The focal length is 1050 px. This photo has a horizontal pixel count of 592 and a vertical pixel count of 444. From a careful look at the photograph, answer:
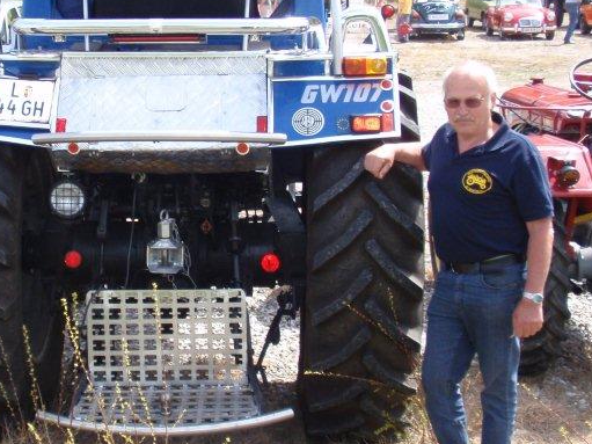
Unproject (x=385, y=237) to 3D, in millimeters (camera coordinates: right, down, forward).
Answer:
(348, 59, 4168)

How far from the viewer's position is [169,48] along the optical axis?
4.78m

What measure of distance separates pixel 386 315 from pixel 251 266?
0.60 metres

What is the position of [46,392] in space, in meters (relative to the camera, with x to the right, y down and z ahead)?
(-1.14, 0.78, 4.72)

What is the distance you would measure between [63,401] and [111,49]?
1.69m

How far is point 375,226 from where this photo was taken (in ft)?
13.6

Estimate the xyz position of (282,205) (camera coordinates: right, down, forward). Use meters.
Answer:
(-0.06, -0.07, 4.51)

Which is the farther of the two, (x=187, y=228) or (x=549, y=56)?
(x=549, y=56)

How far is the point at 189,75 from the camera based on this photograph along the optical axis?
412 cm

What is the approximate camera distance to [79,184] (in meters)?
4.51

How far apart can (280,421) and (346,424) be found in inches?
11.1

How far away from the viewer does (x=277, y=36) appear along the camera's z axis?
4.99 meters

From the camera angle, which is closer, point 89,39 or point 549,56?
point 89,39

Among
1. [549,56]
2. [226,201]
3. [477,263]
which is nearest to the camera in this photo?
[477,263]

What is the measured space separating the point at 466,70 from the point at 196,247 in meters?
1.38

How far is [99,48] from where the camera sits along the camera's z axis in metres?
4.86

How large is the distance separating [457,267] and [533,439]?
4.02 ft

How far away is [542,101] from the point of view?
6679 millimetres

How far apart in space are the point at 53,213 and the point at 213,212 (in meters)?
0.69

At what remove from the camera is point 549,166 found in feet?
17.7

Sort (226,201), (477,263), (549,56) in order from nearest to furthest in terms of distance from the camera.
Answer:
(477,263) < (226,201) < (549,56)

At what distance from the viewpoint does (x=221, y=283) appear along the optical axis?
451 cm
